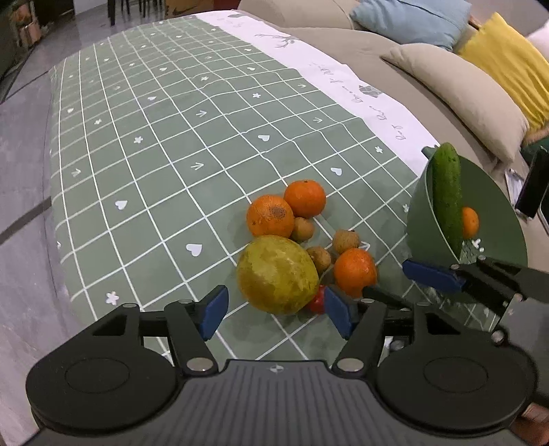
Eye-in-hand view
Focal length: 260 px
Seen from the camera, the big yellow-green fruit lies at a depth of 0.183 meters.
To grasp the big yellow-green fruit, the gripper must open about 0.065 meters.
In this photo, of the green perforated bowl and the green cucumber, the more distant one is the green perforated bowl.
